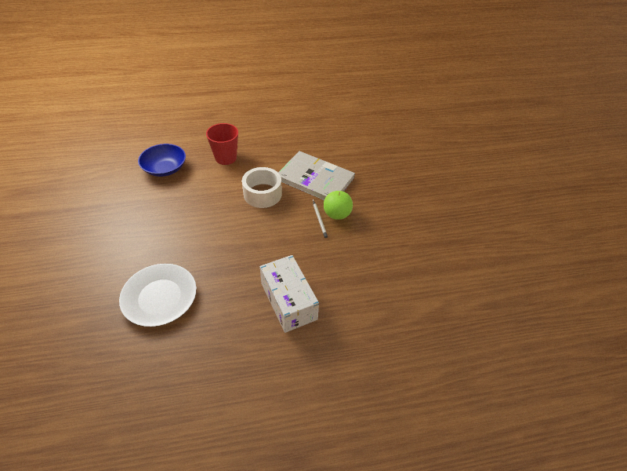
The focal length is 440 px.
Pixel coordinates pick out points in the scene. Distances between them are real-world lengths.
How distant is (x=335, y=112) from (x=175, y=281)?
73.5cm

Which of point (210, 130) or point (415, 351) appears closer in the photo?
point (415, 351)

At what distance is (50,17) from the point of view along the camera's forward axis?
67.72 inches

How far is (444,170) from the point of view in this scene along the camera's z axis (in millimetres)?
1200

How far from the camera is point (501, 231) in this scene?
1059 mm

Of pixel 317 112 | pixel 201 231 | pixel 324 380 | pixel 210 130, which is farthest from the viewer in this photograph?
pixel 317 112

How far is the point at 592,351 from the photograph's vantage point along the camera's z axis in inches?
33.90

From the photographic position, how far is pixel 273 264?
89.4cm

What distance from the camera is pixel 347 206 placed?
3.370ft

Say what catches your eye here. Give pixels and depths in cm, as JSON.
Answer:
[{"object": "box", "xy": [289, 293], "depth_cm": 85.0}, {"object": "book", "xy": [315, 176], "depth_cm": 114.2}, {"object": "cup", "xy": [226, 148], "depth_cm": 113.6}]

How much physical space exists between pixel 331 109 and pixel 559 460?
3.461 ft

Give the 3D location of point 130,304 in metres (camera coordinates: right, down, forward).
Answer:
(-0.364, 0.138, 0.882)

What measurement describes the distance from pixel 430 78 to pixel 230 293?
1.051 m

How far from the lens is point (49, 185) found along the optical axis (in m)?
1.111

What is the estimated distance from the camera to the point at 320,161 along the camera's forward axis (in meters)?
1.182

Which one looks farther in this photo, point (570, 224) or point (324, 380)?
point (570, 224)

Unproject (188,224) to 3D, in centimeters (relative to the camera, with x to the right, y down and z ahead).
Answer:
(-29.4, -2.5, 104.1)

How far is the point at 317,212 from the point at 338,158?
225 mm
